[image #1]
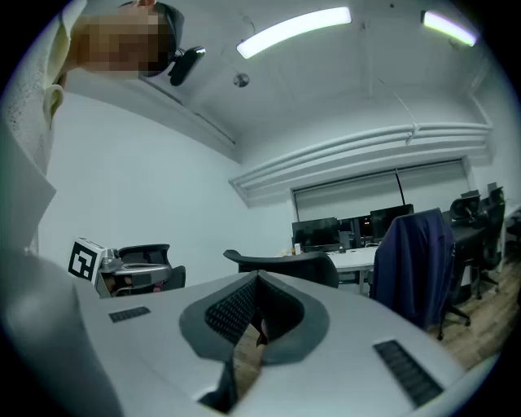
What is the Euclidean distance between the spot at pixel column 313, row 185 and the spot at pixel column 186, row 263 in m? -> distance from the spot at pixel column 313, row 185 to the spot at pixel column 186, row 263 is roughly 2.14 m
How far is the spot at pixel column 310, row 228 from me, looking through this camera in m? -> The camera sees the spot at pixel column 310, row 228 at a depth of 1.61 m.
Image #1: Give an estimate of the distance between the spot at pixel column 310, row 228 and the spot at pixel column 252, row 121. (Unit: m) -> In the real scene, the spot at pixel column 310, row 228 and the spot at pixel column 252, row 121 are separated by 2.32 m, point to point.
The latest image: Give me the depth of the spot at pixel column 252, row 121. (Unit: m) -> Measured from the camera, the spot at pixel column 252, row 121 is 2.24 m away.
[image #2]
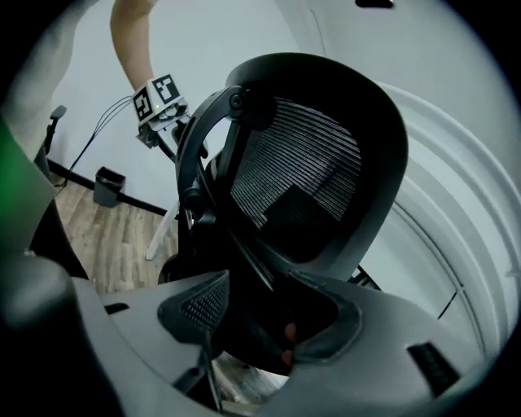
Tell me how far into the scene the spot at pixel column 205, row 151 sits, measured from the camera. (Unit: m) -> The depth of the spot at pixel column 205, row 151 is 0.26 m.
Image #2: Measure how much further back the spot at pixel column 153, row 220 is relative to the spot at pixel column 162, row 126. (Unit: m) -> Behind the spot at pixel column 162, row 126, at a greater camera distance, sits the spot at pixel column 153, row 220, by 0.95 m.
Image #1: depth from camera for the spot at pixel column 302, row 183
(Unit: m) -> The image puts the spot at pixel column 302, row 183 at a depth of 1.93 m.
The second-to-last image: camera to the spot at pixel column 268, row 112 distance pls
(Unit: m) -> The camera sees the spot at pixel column 268, row 112 at a depth of 2.02 m.
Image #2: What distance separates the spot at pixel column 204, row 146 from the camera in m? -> From the look of it, the spot at pixel column 204, row 146 is 0.26 m from the camera.
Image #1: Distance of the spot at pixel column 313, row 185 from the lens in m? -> The z-distance from the camera to the spot at pixel column 313, row 185 is 1.96 m.
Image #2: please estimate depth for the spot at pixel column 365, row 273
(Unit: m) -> The range from the camera to the spot at pixel column 365, row 273 is 0.74 m.
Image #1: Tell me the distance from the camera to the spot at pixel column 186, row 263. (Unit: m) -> The estimated depth of the spot at pixel column 186, row 263 from the camera is 1.19 m.
